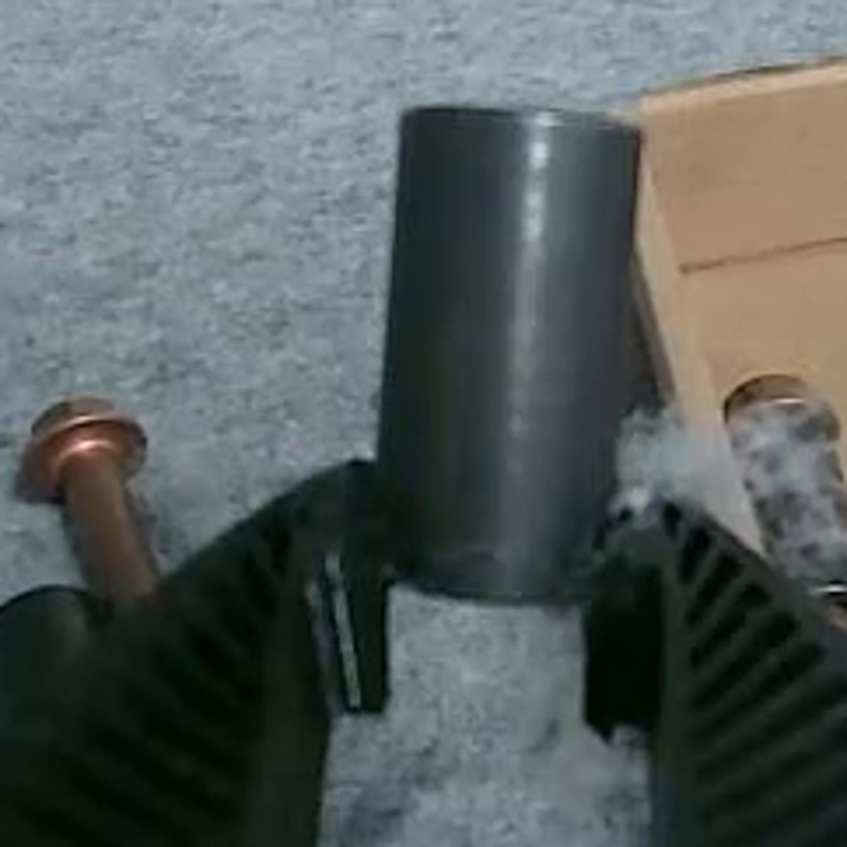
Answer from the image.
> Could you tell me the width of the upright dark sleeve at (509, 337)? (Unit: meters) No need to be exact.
Looks like 0.02 metres.
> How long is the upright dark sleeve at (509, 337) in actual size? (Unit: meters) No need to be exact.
About 0.04 metres.
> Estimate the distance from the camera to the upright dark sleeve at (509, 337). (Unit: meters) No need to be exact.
About 0.12 metres from the camera.
